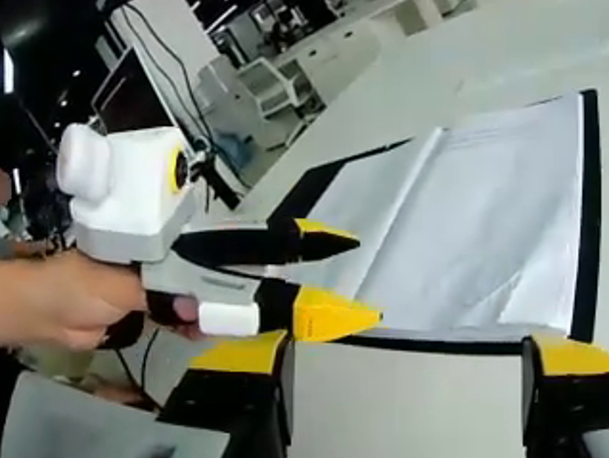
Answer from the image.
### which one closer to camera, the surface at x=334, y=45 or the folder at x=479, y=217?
the folder at x=479, y=217

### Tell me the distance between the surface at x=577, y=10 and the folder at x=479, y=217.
55.7cm

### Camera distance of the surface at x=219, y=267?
26.4cm

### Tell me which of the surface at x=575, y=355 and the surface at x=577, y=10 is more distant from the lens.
the surface at x=577, y=10

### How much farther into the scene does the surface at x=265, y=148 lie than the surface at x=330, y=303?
373.3cm

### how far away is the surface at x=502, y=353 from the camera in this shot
22.3cm

